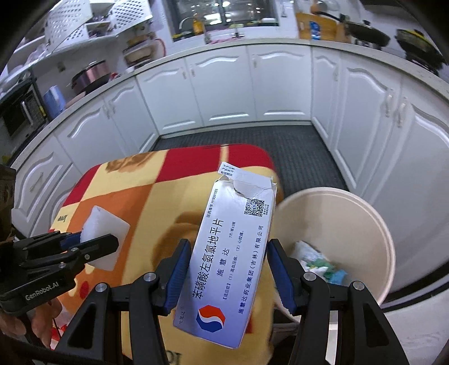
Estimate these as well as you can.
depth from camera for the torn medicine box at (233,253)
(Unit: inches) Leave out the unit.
3.9
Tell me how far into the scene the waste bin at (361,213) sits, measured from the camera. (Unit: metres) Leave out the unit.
0.275
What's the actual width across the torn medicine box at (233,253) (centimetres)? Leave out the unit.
4.3
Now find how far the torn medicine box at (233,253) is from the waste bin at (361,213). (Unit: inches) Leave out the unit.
12.8
